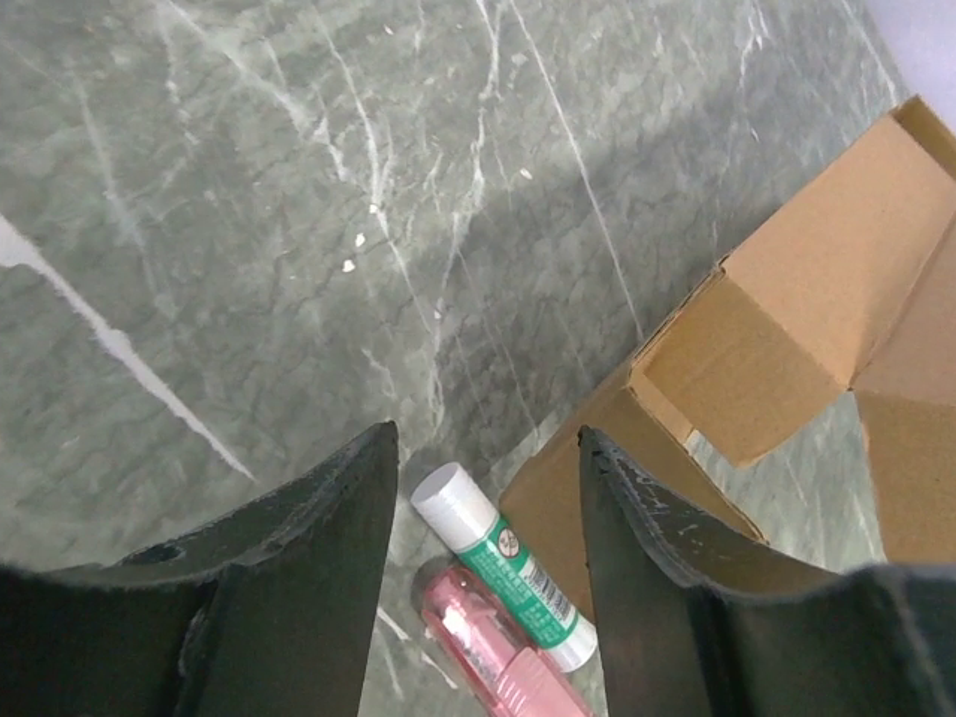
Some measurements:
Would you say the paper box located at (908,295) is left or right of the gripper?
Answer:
right
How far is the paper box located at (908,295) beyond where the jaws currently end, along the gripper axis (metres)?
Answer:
~0.072m
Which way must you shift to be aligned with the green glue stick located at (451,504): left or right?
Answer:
left
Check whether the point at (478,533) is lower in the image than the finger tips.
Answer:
yes
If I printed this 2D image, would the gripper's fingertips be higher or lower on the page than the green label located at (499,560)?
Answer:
higher
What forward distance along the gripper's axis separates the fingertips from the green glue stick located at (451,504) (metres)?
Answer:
~0.012m
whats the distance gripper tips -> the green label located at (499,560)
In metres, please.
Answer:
~0.073m
